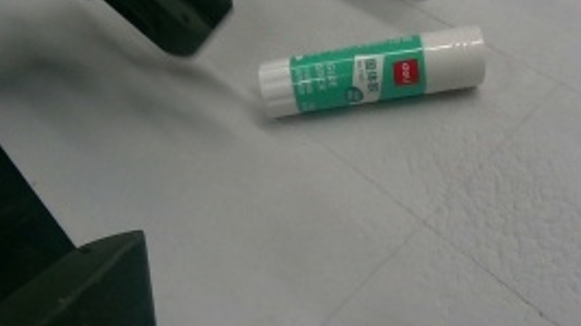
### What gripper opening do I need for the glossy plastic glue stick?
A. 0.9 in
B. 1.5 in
A.

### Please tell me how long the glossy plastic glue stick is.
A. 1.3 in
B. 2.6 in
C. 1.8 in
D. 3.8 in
D.

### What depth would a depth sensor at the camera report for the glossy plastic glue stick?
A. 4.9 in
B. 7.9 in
B.

